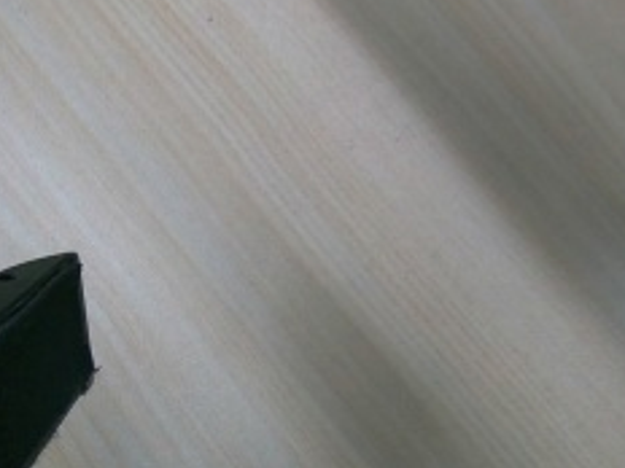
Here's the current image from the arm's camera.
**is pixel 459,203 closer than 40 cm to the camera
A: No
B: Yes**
B

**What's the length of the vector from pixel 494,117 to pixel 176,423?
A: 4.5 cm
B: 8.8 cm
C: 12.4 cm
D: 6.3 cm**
C

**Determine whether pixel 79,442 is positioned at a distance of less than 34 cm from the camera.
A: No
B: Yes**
B

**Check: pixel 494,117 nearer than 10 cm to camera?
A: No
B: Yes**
A

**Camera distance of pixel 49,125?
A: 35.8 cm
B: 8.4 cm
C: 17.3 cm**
C

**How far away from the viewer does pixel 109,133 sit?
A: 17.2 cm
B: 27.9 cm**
A

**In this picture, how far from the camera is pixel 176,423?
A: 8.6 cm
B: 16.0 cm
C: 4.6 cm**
B

